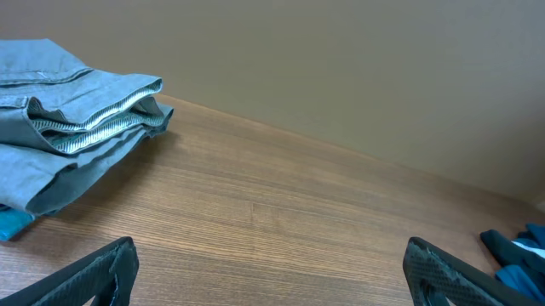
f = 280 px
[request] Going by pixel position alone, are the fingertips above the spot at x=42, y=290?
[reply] yes
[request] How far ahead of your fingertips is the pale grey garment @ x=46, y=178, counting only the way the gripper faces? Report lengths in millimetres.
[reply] 112 mm
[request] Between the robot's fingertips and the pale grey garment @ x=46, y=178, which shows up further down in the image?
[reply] the robot's fingertips
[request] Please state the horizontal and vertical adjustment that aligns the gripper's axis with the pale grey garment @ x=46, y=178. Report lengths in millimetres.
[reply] 177 mm left, then 40 mm down
